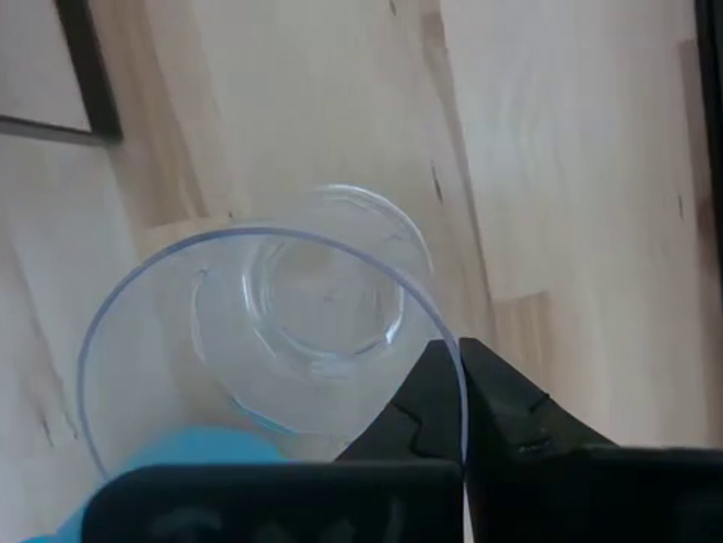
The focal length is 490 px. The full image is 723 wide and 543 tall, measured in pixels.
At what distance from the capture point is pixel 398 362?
168 millimetres

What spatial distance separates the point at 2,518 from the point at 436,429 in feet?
0.755

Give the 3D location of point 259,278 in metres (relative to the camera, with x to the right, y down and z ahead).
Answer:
(-0.035, 0.002, 0.174)

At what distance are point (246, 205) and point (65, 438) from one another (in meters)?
0.121

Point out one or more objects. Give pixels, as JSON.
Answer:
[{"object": "clear cup", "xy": [276, 347]}]

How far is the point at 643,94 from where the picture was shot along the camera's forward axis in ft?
0.587

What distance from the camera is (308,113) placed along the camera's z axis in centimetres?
18.4

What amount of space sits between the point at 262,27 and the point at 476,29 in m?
0.078

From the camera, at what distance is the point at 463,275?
192mm

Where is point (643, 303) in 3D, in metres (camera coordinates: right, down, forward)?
(0.116, 0.013, 0.191)

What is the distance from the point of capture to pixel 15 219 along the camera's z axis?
0.634ft

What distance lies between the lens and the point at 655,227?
18.6cm

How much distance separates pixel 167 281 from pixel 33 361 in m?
0.065

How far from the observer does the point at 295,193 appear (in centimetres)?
18.9

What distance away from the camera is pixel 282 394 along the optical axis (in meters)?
0.183
